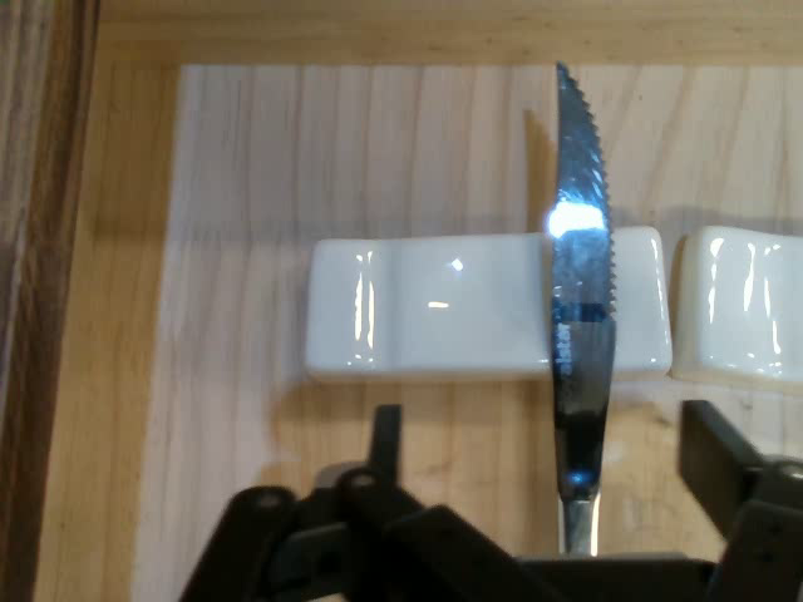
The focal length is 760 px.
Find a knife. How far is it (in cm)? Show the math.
Location: (579, 326)
Endpoints: (551, 309), (612, 308)
Size in the image = √((612 - 551)² + (309 - 308)²) = 61 px
Actual size ≈ 1.7 cm
Distance = focal length × actual size / size in the image = 760 × 1.7 / 61 = 21.2 cm
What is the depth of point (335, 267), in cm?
23.1
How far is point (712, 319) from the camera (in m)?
0.218
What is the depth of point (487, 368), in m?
0.223
